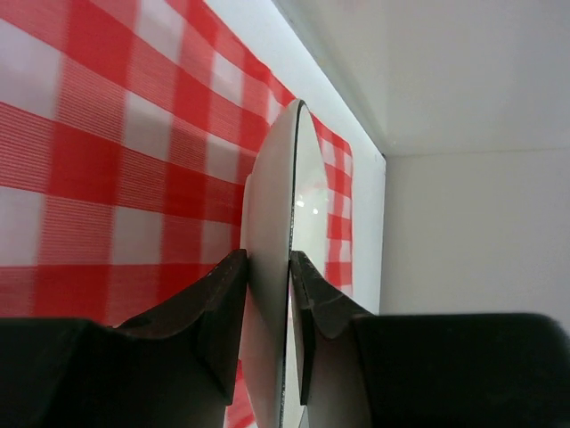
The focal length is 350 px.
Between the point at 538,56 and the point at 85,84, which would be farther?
the point at 538,56

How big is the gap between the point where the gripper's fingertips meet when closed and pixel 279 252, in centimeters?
2.4

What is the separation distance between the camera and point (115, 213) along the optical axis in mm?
163

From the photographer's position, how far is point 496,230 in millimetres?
743

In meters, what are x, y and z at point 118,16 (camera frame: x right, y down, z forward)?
(-0.078, -0.093, 0.159)

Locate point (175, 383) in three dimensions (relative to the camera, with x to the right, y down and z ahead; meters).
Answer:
(-0.018, 0.027, 0.056)

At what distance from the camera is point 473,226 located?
0.764 meters

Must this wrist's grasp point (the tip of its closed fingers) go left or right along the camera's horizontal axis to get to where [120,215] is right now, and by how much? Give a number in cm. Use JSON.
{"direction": "left", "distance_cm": 7.4}

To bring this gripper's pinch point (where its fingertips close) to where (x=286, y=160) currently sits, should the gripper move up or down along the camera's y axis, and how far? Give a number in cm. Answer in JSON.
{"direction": "up", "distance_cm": 3.8}

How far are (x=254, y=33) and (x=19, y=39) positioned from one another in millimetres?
186

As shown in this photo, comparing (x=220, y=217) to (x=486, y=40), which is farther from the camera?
(x=486, y=40)

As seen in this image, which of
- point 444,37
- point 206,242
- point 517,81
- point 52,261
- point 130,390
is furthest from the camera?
point 517,81

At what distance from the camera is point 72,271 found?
5.66 inches

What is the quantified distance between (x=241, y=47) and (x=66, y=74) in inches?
5.59

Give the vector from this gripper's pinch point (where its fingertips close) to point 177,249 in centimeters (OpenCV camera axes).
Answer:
(-5.8, 0.1, 5.3)

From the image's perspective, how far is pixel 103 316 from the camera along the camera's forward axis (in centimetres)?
15.8

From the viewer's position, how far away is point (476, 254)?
2.474ft

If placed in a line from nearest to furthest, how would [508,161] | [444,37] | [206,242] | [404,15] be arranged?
[206,242], [404,15], [444,37], [508,161]

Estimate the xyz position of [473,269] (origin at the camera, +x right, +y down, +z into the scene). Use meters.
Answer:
(0.406, 0.110, 0.754)

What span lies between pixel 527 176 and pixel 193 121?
0.764 meters

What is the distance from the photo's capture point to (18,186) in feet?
0.407

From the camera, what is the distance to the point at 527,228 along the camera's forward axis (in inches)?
28.22

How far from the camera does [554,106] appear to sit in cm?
50.7

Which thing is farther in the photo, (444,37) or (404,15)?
(444,37)

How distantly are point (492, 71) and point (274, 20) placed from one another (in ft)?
0.972

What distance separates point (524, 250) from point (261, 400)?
2.544ft

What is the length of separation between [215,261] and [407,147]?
653 mm
